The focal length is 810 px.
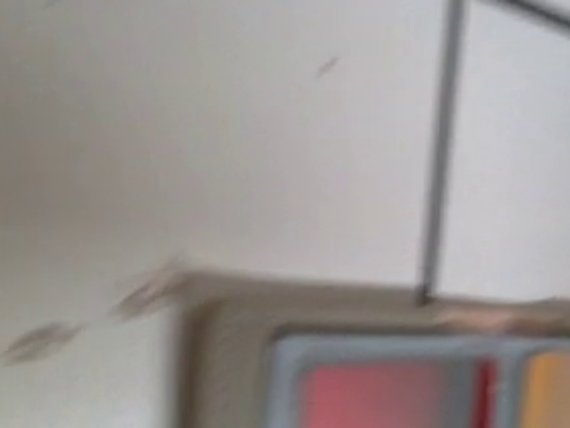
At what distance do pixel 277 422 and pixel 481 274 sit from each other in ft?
0.215

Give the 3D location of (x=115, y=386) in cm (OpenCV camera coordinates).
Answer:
(-2.8, 2.8, 13.1)

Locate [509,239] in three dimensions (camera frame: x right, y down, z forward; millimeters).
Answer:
(53, 6, 189)

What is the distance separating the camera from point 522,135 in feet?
0.625

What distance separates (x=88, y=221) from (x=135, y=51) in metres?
0.028

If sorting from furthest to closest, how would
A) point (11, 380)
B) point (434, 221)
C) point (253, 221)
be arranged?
1. point (434, 221)
2. point (253, 221)
3. point (11, 380)

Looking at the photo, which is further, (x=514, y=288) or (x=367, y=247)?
(x=514, y=288)

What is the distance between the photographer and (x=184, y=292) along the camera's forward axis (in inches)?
5.43

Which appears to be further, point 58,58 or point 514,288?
point 514,288

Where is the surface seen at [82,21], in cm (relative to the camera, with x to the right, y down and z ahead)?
(-3.1, -2.9, 12.6)

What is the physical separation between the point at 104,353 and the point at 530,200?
11.2cm

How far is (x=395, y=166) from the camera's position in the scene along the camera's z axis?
0.166 meters

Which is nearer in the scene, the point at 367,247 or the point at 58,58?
the point at 58,58

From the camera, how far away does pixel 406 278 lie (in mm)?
169

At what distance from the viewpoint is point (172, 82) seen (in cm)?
13.5

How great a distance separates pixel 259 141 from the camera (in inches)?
5.76

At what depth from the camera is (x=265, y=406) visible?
0.477 feet

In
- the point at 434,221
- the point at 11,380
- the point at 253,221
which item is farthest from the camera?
the point at 434,221

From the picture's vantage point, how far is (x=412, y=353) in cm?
15.9

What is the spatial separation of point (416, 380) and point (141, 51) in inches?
3.20

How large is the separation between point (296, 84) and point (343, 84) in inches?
0.45

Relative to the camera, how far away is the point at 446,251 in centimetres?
17.6
